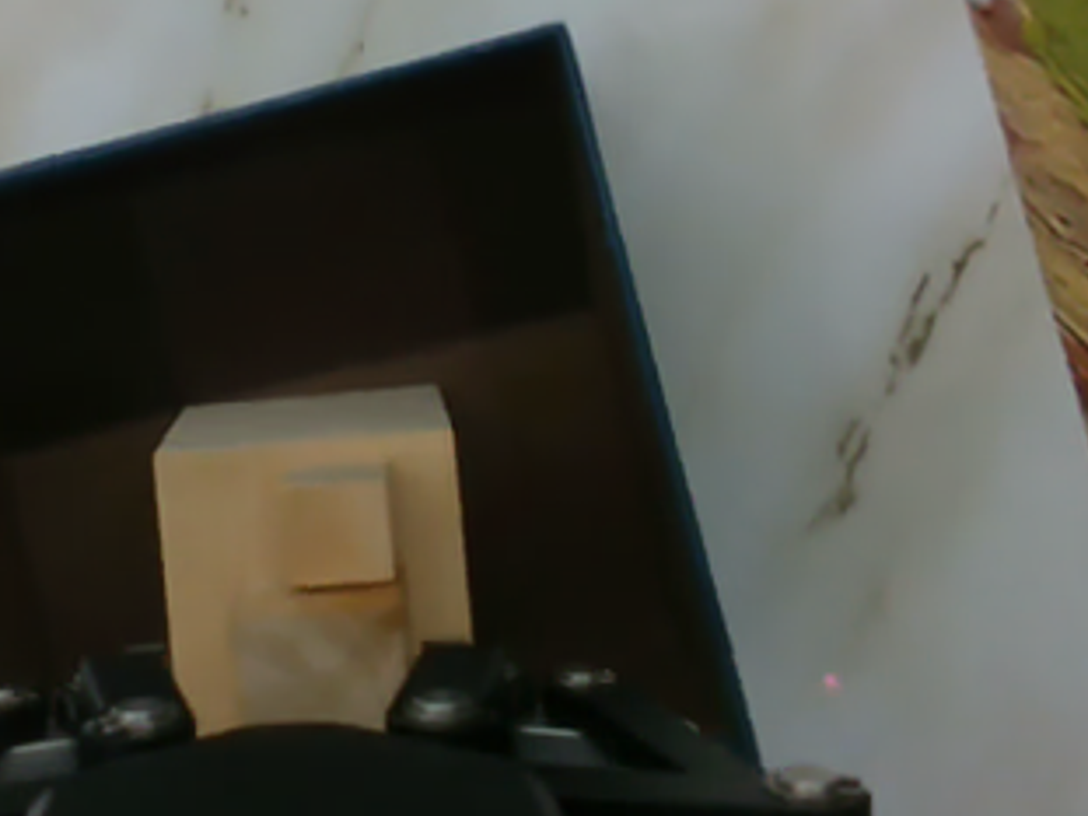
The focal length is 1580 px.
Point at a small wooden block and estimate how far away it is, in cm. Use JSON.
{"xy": [334, 513], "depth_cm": 28.7}
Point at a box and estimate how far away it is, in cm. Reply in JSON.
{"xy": [351, 236], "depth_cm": 36.1}
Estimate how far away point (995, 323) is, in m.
0.358
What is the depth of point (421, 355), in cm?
36.2
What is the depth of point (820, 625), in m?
0.363
